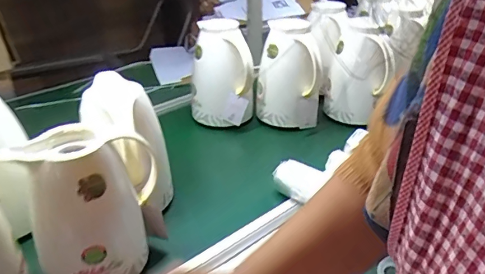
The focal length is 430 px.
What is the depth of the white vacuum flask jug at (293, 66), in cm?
108.5
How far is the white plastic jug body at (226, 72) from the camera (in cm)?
109.7
